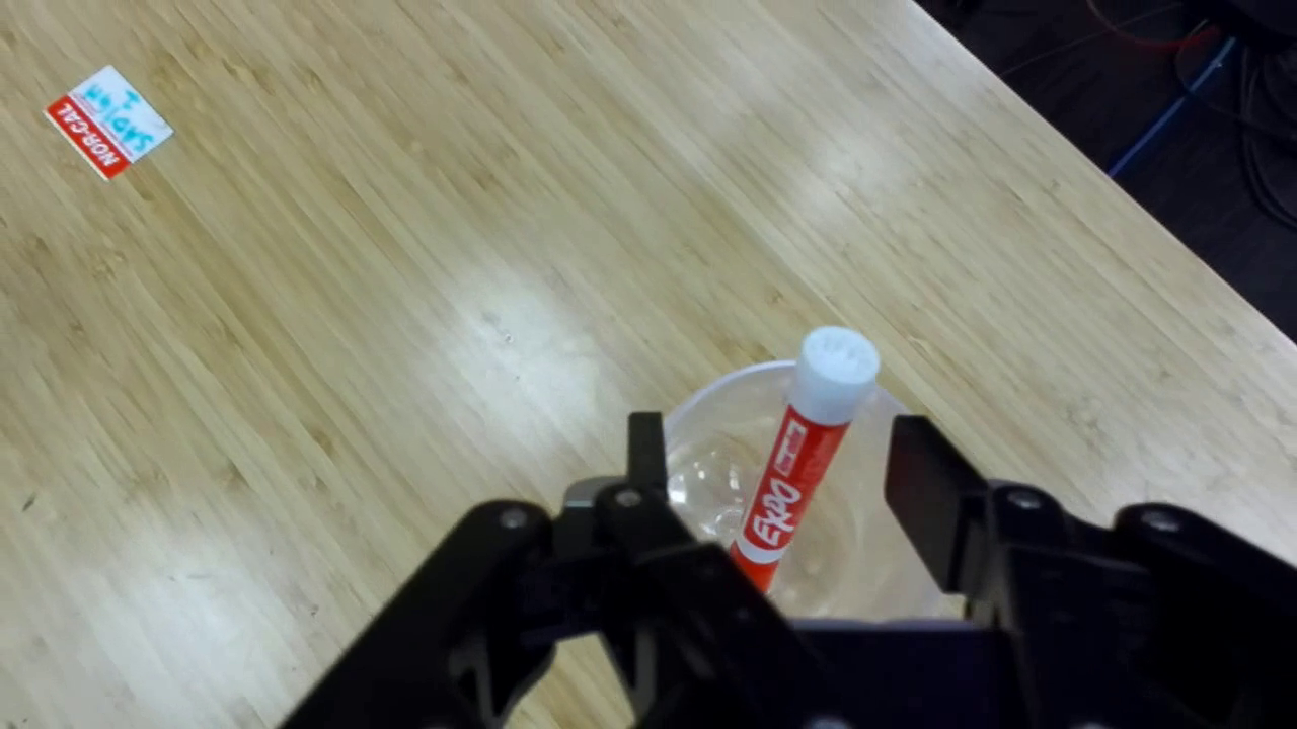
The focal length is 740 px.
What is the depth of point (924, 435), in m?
0.159
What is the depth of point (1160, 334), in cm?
34.4
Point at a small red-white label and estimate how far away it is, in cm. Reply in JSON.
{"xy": [808, 441], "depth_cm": 16.7}
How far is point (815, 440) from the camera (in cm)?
16.6
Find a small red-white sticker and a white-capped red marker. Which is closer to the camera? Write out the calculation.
Small red-white sticker: pixel (105, 117), depth ≈ 34.5 cm
White-capped red marker: pixel (835, 373), depth ≈ 15.5 cm
Depths: 15.5 < 34.5
Closer: white-capped red marker
